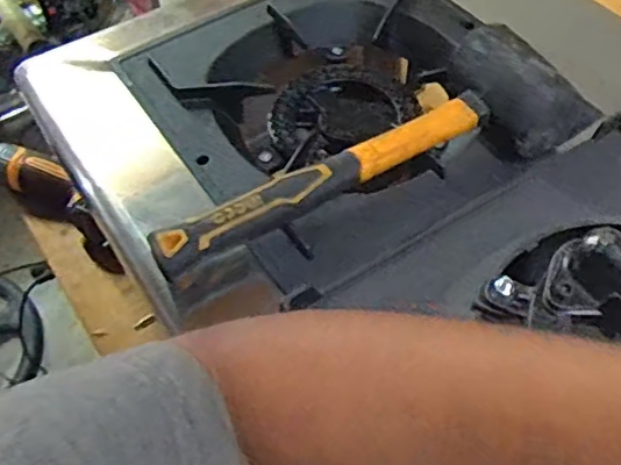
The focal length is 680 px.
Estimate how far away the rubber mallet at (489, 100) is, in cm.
47.6
